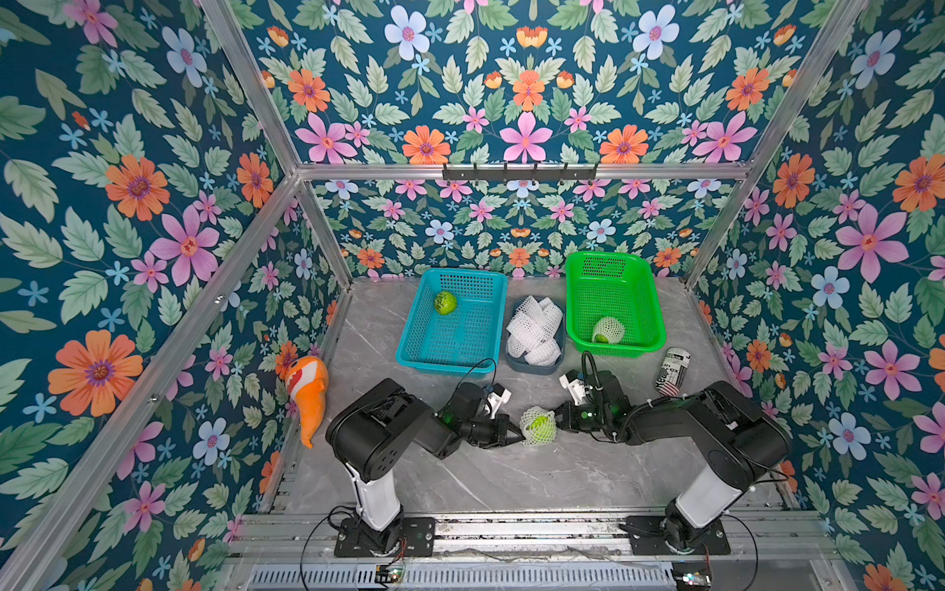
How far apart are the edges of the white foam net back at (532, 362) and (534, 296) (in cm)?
19.7
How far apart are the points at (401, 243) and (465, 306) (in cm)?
28.6
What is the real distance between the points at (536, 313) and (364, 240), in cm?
58.6
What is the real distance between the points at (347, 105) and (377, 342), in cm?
61.3
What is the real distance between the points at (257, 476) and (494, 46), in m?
1.094
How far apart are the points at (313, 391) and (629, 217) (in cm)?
99.2
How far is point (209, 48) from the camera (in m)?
0.695
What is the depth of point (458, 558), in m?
0.731
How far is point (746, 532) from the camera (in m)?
0.694
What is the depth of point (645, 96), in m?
0.824
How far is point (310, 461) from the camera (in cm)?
86.4
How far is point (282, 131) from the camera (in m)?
0.867
